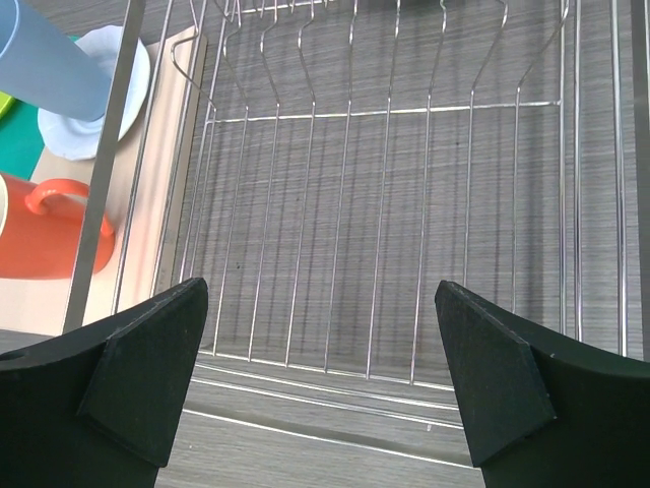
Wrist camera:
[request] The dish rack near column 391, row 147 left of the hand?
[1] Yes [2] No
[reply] 2
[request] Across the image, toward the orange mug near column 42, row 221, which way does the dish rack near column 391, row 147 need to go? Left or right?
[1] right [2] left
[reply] 2
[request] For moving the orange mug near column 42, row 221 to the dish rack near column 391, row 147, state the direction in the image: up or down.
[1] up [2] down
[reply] 1
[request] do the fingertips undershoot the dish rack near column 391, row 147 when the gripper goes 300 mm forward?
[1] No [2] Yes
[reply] 1
